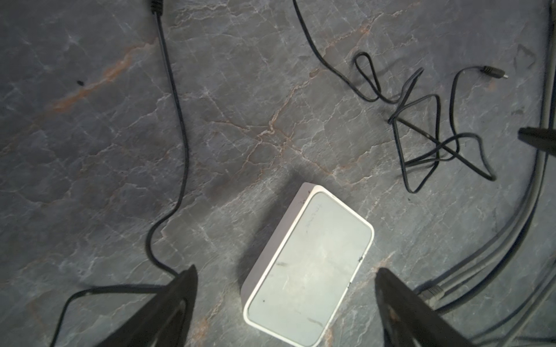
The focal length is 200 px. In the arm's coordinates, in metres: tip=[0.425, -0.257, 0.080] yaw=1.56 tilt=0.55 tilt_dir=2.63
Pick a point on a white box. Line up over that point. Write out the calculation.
White box: pixel (294, 288)
Going straight down, the gripper lands at: (256, 239)
Offset right in the picture ~ 0.024 m
Offset up in the picture ~ -0.030 m
Picture right, in the arm's axes = (cos(yaw), sin(yaw)) = (cos(1.56), sin(1.56)) = (0.011, 1.000)
Picture up, in the arm's axes = (-sin(yaw), cos(yaw)) = (-1.000, 0.011)
Move = offset right * picture right + offset up * picture up = 0.024 * (0.011, 1.000) + (-0.030) * (-1.000, 0.011) = (0.030, 0.024) m
New position = tip + move = (0.425, -0.257) + (0.030, 0.024) = (0.455, -0.233) m
Distance to move = sqrt(0.030**2 + 0.024**2) = 0.038 m
Lined up before moving (within 0.02 m)? 0.038 >= 0.02, so no
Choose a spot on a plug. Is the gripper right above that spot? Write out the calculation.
Plug: pixel (491, 71)
Going straight down, the gripper lands at: (256, 239)
Offset right in the picture ~ 0.265 m
Offset up in the picture ~ 0.157 m
Picture right, in the arm's axes = (cos(yaw), sin(yaw)) = (cos(1.56), sin(1.56)) = (0.011, 1.000)
Picture up, in the arm's axes = (-sin(yaw), cos(yaw)) = (-1.000, 0.011)
Move = offset right * picture right + offset up * picture up = 0.265 * (0.011, 1.000) + 0.157 * (-1.000, 0.011) = (-0.154, 0.267) m
New position = tip + move = (0.425, -0.257) + (-0.154, 0.267) = (0.271, 0.010) m
Distance to move = sqrt((-0.154)**2 + 0.267**2) = 0.308 m
Lined up (within 0.02 m)? 0.308 >= 0.02, so no
